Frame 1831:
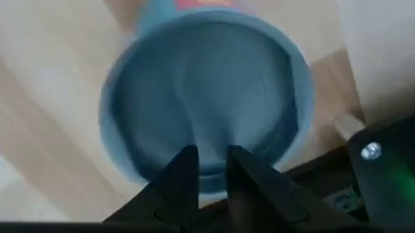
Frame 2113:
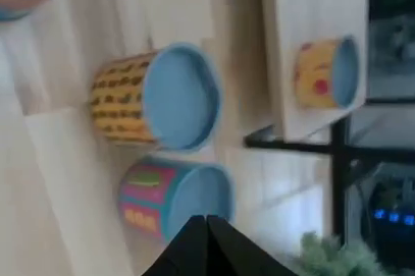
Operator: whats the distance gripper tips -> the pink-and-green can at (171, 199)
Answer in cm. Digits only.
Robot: 10.2
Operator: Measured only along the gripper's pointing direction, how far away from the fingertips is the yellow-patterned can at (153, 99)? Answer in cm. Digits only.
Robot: 9.7
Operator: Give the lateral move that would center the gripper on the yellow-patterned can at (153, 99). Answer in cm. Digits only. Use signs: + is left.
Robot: 2.2
